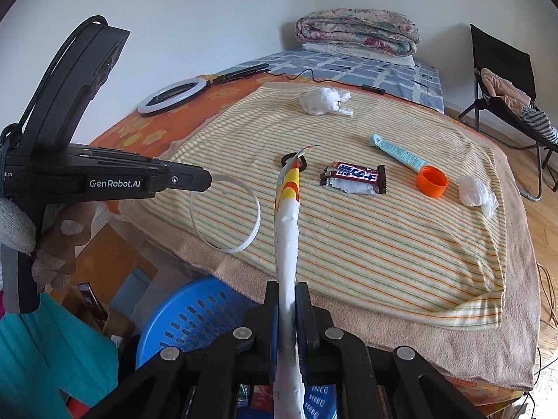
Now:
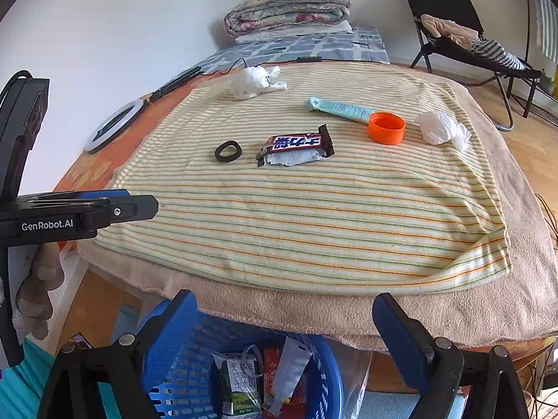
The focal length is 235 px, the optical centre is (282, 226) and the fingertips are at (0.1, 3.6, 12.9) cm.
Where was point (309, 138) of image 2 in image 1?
[368, 173]
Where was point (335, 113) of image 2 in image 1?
[391, 155]
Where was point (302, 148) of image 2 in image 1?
[361, 180]
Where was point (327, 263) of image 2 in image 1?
[363, 282]
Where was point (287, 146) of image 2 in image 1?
[349, 175]
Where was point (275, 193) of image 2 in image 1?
[331, 213]
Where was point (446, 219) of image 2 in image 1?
[460, 271]
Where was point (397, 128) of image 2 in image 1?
[440, 185]
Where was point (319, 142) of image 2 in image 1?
[375, 179]
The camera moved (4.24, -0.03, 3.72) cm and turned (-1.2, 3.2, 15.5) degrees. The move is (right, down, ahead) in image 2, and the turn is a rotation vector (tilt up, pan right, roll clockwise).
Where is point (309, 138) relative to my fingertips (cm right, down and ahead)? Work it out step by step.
Match in image 1: (368, 173)
Lens distortion: too large to triangulate
Depth by eye ≈ 25.1 cm
Right of the camera ≈ 3.0 cm
Down from the camera ≈ -9.9 cm
From the fingertips = (right, down, depth) - fingertips = (3.0, -9.9, 25.1) - (0.1, 3.6, 12.9) = (2.9, -13.5, 12.2) cm
Between the fingers? no
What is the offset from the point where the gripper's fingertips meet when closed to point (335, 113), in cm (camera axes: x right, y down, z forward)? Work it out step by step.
Match in image 1: (391, 155)
Lens distortion: too large to triangulate
Depth by eye ≈ 28.5 cm
Right of the camera ≈ 7.1 cm
Down from the camera ≈ -15.1 cm
From the fingertips = (right, down, depth) - fingertips = (7.1, -15.1, 28.5) - (0.1, 3.6, 12.9) = (7.0, -18.7, 15.6) cm
Between the fingers? no
